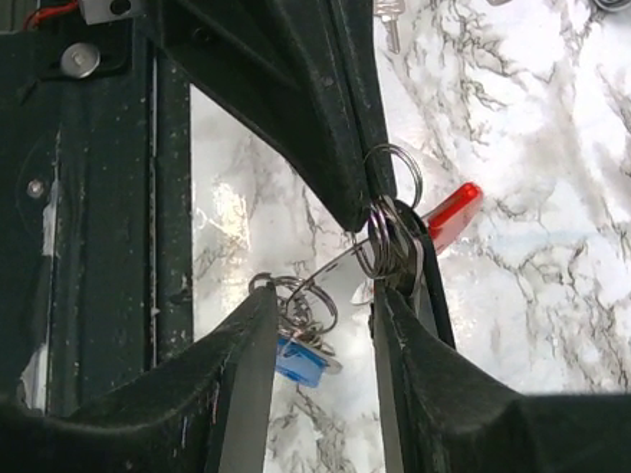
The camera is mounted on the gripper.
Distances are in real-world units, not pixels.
The estimated distance from the spot at pixel (x=22, y=206) to the spot at pixel (x=516, y=190) is 33.0 centimetres.
The estimated distance from the spot at pixel (x=174, y=462) to the spot at pixel (x=196, y=393) is 1.9 centimetres.
The estimated distance from the spot at pixel (x=270, y=209) to the spot at pixel (x=246, y=167) is 3.5 centimetres.
